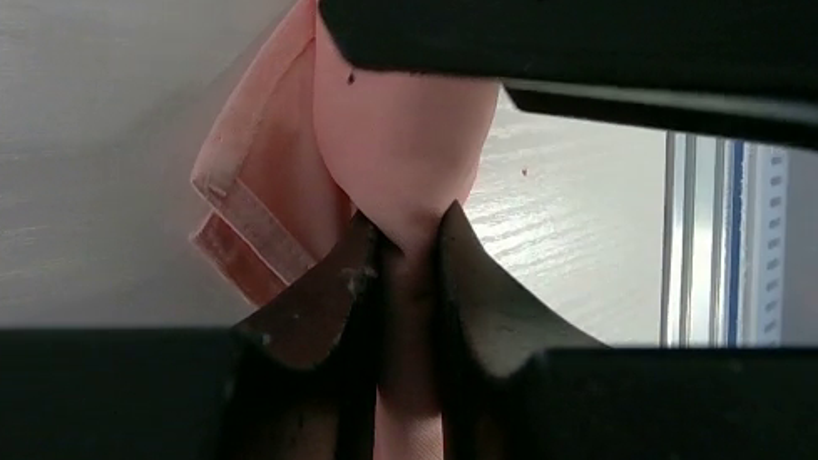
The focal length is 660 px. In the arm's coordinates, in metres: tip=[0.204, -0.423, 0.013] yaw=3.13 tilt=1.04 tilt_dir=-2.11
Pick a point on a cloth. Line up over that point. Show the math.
Cloth: at (320, 139)
Spot straight below the gripper: (381, 211)
Error right in the picture ≈ -0.023 m
Error up in the picture ≈ 0.019 m
Picture right, in the arm's axes = (cos(yaw), sin(yaw)) = (cos(3.13), sin(3.13)) = (-1.000, 0.012)
Picture up, in the arm's axes = (-sin(yaw), cos(yaw)) = (-0.012, -1.000)
Move = error right × picture right + error up × picture up = -0.023 × (-1.000, 0.012) + 0.019 × (-0.012, -1.000) = (0.023, -0.019) m
Target = tip + move = (0.204, -0.423) + (0.023, -0.019) = (0.227, -0.442) m
Length of the move = √(0.023² + (-0.019)²) = 0.030 m
Lined up already (within 0.02 m)? 0.030 ≥ 0.02, so no
